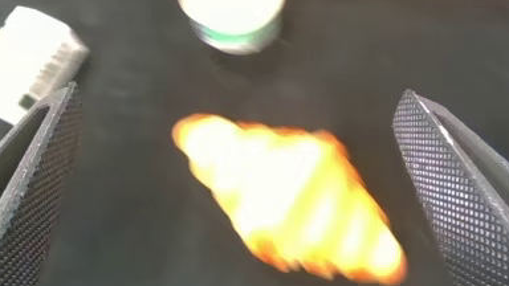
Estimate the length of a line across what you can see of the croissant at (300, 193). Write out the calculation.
Actual size: about 8.2 cm
Edges: (241, 237), (349, 158)
Apparent size = sqrt((349 - 241)^2 + (237 - 158)^2) = 134 px
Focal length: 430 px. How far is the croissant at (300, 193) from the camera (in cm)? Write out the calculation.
Depth = focal length * actual size / apparent size = 430 * 8.2 / 134 = 26.3 cm
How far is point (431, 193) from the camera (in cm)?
10.5
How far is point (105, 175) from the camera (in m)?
0.313
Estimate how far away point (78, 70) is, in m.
0.346
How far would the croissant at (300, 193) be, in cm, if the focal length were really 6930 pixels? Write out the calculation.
Depth = focal length * actual size / apparent size = 6930 * 8.2 / 134 = 424.1 cm
